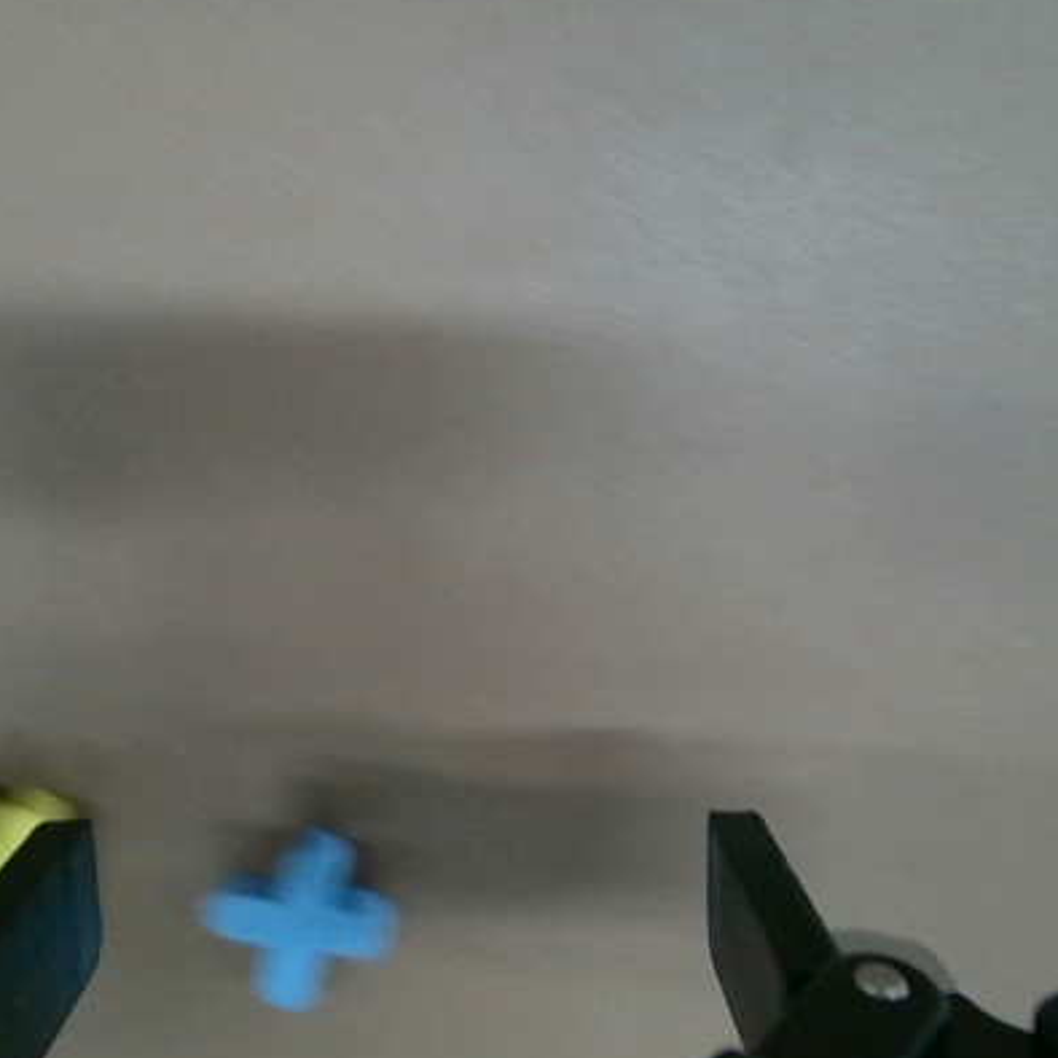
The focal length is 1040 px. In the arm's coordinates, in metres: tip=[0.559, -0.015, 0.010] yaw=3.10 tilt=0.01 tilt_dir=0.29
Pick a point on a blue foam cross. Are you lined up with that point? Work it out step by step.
Blue foam cross: at (302, 919)
Spot straight below the gripper: (408, 790)
Error right in the image ≈ -0.018 m
Error up in the image ≈ -0.021 m
Image right, in the arm's axes = (cos(yaw), sin(yaw)) = (cos(3.10), sin(3.10)) = (-0.999, 0.042)
Image up, in the arm's axes = (-sin(yaw), cos(yaw)) = (-0.042, -0.999)
Move = error right × image right + error up × image up = -0.018 × (-0.999, 0.042) + (-0.021) × (-0.042, -0.999) = (0.019, 0.020) m
Goal = tip + move = (0.559, -0.015) + (0.019, 0.020) = (0.578, 0.005) m
Distance to move = √(0.019² + 0.020²) = 0.028 m
Lined up (within 0.02 m)? 0.028 ≥ 0.02, so no
